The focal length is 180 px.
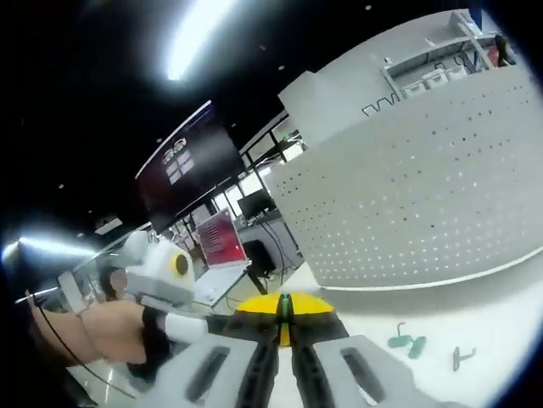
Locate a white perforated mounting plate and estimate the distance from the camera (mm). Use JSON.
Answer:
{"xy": [424, 195], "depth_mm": 235}

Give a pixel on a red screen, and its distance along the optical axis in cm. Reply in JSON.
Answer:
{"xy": [219, 240], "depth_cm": 79.0}

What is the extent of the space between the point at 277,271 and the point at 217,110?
2521 millimetres

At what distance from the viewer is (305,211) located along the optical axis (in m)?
0.423

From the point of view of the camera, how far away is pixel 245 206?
3.033 m

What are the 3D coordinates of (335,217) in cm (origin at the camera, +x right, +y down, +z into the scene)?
(11.5, 1.8, 37.7)

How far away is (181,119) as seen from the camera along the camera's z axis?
2.255m

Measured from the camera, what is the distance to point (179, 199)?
27.19 inches

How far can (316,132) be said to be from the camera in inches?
105.70

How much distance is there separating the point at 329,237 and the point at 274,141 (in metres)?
4.137

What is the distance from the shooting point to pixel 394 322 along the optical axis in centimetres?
25.5

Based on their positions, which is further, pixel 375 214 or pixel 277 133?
pixel 277 133

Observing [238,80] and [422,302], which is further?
[238,80]

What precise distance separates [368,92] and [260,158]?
3277 mm

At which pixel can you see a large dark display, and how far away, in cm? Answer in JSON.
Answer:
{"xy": [182, 174], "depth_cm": 66.3}

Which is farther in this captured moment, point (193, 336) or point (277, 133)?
point (277, 133)

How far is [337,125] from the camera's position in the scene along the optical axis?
8.125 feet

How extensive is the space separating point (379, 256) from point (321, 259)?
163mm

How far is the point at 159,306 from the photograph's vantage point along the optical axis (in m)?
0.105

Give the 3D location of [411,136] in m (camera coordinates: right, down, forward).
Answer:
(0.206, -0.115, 0.213)
